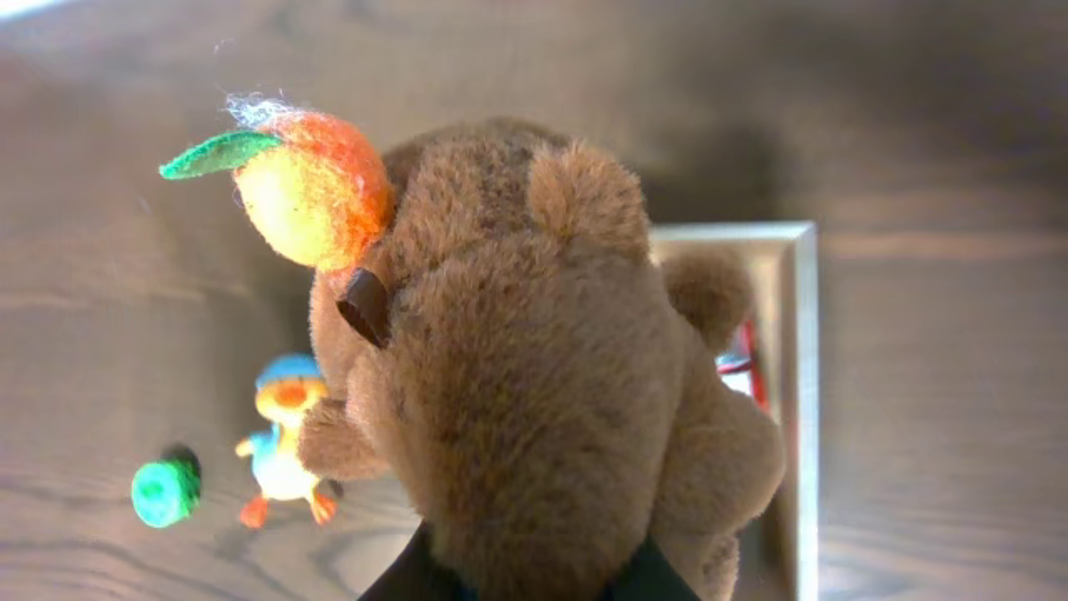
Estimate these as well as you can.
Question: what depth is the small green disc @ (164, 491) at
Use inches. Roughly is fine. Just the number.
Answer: 18

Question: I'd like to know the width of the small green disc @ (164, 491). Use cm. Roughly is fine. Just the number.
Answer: 6

